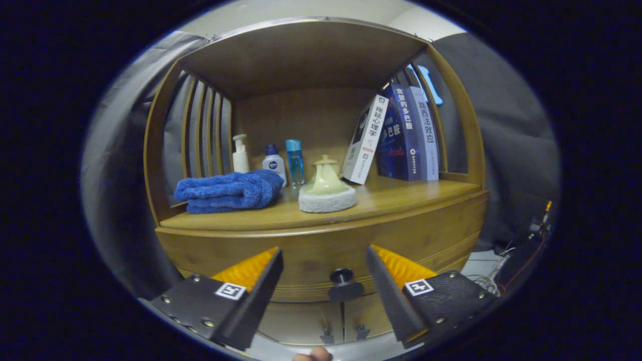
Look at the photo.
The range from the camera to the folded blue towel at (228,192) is 20.7 centimeters.
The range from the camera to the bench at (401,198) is 21.1 centimeters.
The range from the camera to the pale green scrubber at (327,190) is 19.7 centimeters.
